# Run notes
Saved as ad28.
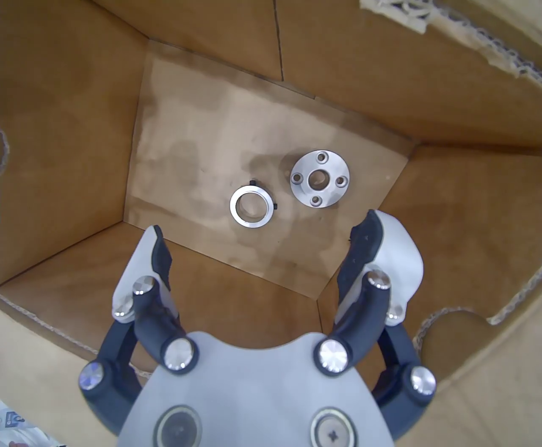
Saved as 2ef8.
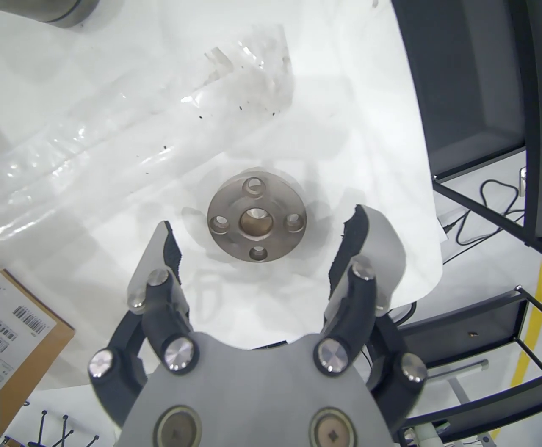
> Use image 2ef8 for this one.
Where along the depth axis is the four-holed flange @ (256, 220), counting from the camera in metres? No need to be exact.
0.12 m.
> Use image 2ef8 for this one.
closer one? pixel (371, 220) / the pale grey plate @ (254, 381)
The pale grey plate @ (254, 381).
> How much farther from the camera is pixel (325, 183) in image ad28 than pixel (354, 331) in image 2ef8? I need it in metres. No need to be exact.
0.14 m.
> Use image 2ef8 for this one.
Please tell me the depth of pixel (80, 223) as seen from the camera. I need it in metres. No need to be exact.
0.15 m.
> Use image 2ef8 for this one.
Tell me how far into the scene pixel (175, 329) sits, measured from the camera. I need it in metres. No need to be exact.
0.07 m.
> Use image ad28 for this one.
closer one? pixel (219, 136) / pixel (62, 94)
Pixel (62, 94).
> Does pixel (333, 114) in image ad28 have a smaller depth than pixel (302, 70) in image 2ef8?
No.
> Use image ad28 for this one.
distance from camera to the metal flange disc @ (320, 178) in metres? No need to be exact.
0.20 m.
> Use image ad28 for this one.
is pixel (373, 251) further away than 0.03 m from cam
Yes.
